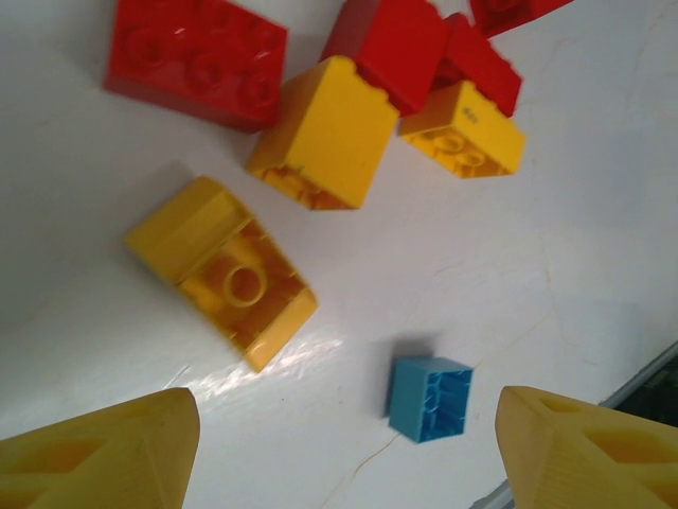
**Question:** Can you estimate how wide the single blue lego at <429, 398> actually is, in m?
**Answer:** 0.038 metres.

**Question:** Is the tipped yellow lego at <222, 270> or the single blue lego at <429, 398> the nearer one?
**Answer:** The tipped yellow lego.

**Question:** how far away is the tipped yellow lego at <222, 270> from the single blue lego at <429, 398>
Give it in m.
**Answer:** 0.119 metres.

